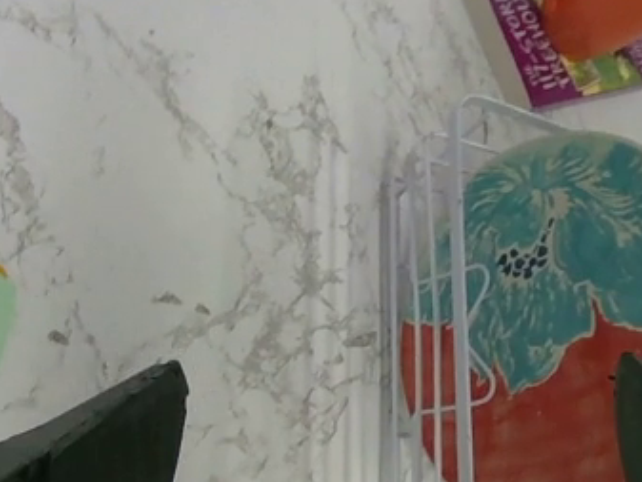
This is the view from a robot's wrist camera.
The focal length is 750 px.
Question: Say whether the point at (94,298) is located less than 30cm from the camera that shot this. Answer yes or no.
Answer: No

Question: Depth-wise, how much farther is the point at (343,2) than the point at (134,250) in centimetres?
Answer: 13.1

Question: Need the closer of the point at (120,258) and the point at (372,134) to the camera.
Answer: point at (120,258)

Question: Depth order question: does the point at (313,284) come after the point at (543,322) going away from the camera? Answer yes or no.
Answer: Yes

Question: What is the true 3D distance from the point at (120,258) to the point at (134,250) in centimetres?
Answer: 0.9

Question: Any idea how far the point at (94,298) is from the point at (372,134) in centimetres?
Answer: 22.9

Question: How far off is the point at (313,284) from the point at (343,2) in centimetres?
Answer: 22.2

